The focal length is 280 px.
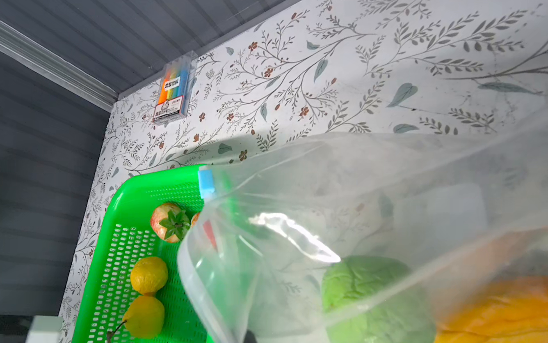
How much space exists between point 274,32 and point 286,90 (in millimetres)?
119

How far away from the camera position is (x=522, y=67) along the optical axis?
283 millimetres

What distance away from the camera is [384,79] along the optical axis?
0.348 meters

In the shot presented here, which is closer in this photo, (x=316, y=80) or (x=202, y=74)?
(x=316, y=80)

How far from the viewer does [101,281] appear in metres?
0.377

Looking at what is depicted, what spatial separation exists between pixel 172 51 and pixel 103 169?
32.6cm

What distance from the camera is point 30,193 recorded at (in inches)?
23.33

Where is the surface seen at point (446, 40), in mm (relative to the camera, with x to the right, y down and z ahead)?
(177, -127, 326)

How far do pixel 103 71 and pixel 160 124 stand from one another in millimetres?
298

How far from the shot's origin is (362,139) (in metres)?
0.326

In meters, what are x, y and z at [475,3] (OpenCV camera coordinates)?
(0.202, -0.159, 0.324)

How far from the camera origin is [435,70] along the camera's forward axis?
12.64 inches

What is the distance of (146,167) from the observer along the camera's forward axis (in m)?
0.562

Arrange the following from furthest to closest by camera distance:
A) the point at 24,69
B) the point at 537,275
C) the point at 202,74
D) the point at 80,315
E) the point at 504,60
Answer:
the point at 24,69
the point at 202,74
the point at 80,315
the point at 504,60
the point at 537,275

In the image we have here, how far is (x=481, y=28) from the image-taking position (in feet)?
1.025

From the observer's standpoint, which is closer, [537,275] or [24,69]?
[537,275]

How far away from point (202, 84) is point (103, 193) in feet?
1.167

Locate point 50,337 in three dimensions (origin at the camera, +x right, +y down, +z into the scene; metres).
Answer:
(-0.167, 0.116, 0.180)

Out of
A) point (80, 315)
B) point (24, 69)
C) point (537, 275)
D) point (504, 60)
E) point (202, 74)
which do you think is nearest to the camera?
point (537, 275)

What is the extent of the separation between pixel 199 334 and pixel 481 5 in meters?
0.475

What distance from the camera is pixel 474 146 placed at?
0.897 ft

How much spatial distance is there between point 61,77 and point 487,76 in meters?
0.859

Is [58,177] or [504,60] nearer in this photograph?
[504,60]
